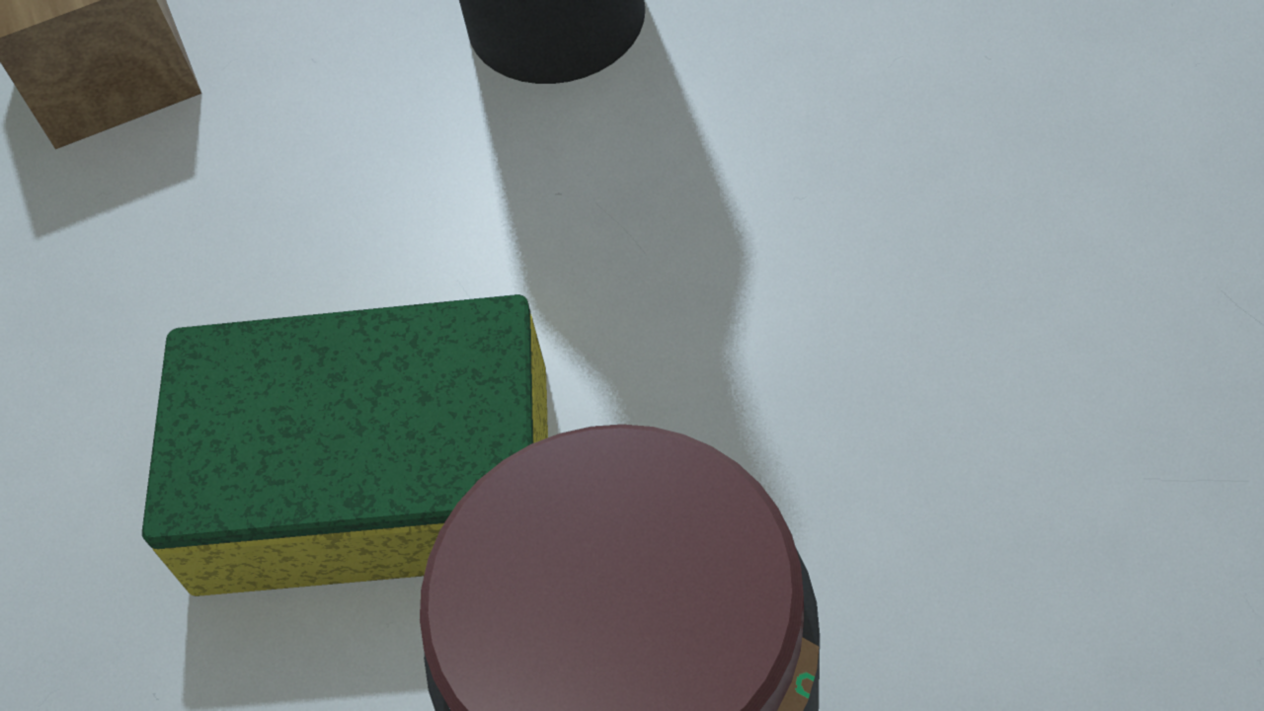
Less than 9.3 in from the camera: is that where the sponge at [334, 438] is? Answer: no
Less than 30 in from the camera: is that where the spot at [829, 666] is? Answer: yes
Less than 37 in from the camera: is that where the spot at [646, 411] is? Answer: yes
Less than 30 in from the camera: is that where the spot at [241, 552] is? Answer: yes
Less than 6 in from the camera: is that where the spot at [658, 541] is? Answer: no
